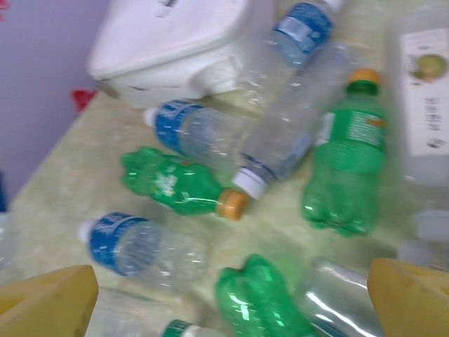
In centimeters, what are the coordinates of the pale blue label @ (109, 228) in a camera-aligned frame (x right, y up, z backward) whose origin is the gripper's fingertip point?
(-12.5, -2.6, -19.5)
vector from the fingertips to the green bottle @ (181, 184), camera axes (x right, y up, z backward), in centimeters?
(-4.8, 2.1, -18.9)
